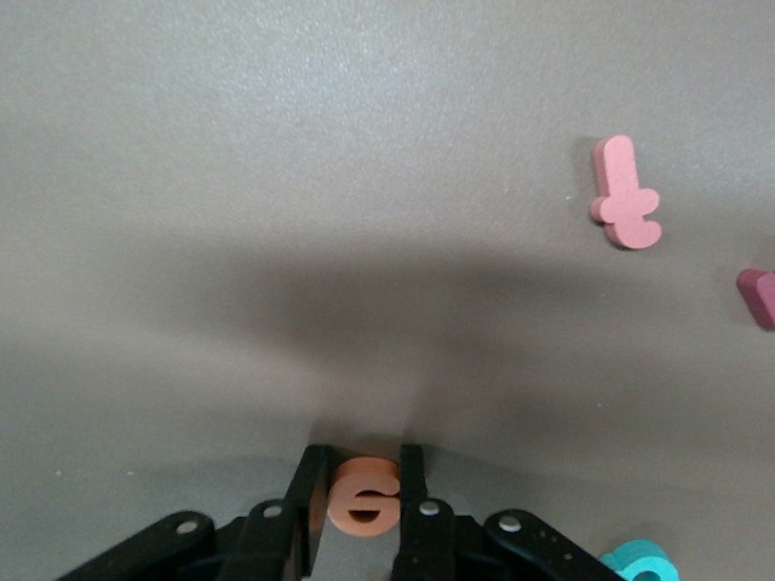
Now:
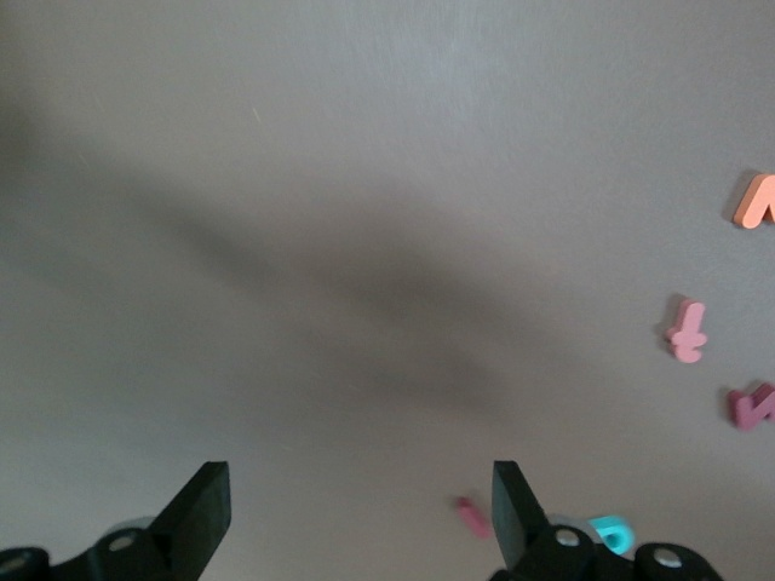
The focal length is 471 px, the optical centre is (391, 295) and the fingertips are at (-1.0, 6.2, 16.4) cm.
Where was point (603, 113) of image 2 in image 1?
out of view
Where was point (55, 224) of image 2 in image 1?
out of view
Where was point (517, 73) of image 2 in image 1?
out of view
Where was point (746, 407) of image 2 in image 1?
[771, 290]
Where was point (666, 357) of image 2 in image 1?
[608, 249]
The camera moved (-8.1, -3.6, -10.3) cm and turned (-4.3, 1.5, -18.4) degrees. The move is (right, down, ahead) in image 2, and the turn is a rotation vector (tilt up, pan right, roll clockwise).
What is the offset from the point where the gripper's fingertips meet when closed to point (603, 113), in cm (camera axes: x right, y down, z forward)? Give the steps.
Match in image 1: out of view, so can't triangulate
Depth ≈ 21.1 cm
Right of the camera ≈ 9.6 cm
Down from the camera ≈ -8.3 cm
Offset = (right, down, depth) - fingertips = (9.6, -8.3, 21.1) - (-1.0, 6.2, 16.4) = (10.6, -14.5, 4.7) cm
Between the fingers? no
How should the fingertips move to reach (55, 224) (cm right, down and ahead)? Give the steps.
Match in image 1: out of view, so can't triangulate
Depth ≈ 23.5 cm
Right of the camera ≈ -17.0 cm
Down from the camera ≈ -3.6 cm
Offset = (right, down, depth) - fingertips = (-17.0, -3.6, 23.5) - (-1.0, 6.2, 16.4) = (-16.0, -9.8, 7.1) cm
Between the fingers? no
